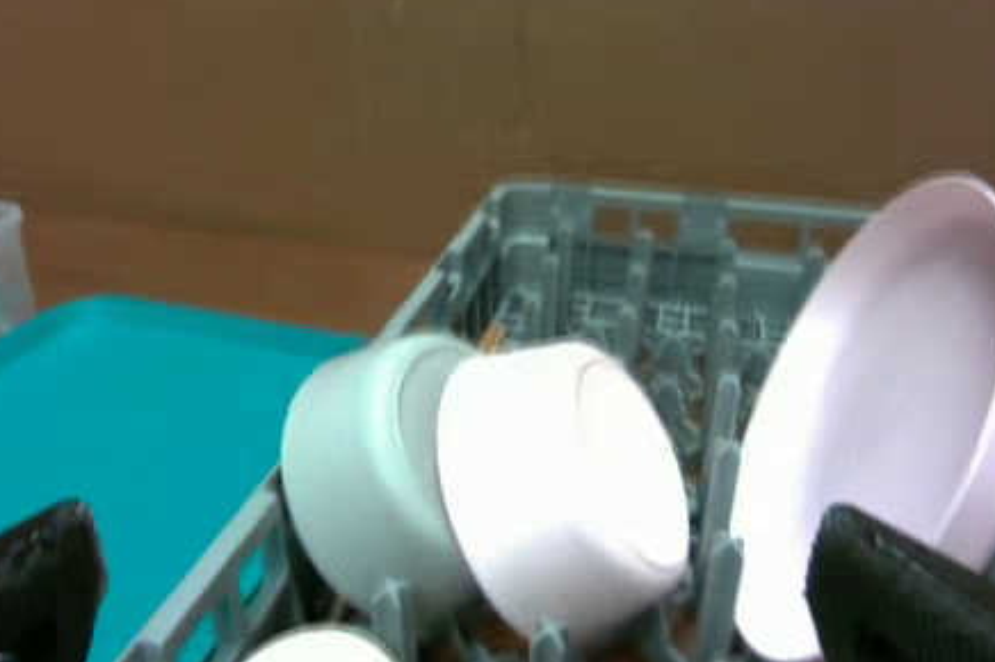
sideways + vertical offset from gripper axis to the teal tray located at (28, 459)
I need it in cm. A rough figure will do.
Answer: Left by 25 cm and down by 21 cm
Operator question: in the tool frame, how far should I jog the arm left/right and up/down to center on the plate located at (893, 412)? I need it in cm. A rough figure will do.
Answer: Right by 18 cm and down by 10 cm
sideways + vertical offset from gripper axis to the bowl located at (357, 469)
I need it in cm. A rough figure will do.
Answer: Left by 3 cm and down by 10 cm
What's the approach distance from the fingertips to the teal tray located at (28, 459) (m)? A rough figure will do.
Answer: 0.28 m
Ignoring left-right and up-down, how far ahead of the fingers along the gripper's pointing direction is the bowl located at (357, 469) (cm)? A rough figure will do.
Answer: 14 cm
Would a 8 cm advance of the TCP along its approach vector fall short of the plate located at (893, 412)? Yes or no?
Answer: Yes
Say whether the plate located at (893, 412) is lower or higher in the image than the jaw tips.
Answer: Higher
